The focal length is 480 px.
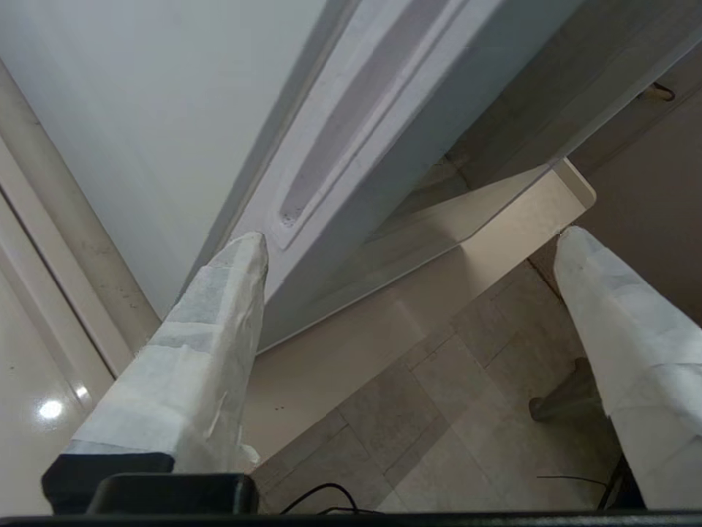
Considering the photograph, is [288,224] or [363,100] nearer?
[363,100]

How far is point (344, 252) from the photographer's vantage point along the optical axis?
265mm

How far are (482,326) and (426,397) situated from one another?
501 mm

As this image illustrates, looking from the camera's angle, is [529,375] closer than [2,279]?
No

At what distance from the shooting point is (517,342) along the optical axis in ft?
6.90

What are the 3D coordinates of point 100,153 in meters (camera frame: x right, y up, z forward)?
(-0.171, 0.075, 0.335)

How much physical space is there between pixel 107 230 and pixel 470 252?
1.374 feet

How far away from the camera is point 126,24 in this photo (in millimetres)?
255

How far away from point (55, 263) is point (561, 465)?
2065 millimetres

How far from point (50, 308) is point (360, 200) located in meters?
0.23

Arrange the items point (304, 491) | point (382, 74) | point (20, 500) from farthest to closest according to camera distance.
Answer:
point (304, 491) > point (20, 500) > point (382, 74)

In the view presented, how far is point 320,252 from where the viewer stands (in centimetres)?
23.4

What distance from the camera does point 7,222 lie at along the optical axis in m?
0.32

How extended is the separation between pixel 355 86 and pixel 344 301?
0.26 m

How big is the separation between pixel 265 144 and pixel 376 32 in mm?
77

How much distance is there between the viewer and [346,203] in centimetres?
19.4

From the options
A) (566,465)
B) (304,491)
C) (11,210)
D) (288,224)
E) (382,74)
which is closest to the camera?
(382,74)

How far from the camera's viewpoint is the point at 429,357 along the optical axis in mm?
1758

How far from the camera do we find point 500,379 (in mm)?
1924

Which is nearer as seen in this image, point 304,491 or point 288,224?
point 288,224

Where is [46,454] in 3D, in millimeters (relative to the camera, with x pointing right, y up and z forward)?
(-177, -111, 284)

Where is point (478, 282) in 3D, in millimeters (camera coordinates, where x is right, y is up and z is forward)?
(160, -24, 586)

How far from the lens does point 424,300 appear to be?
20.47 inches
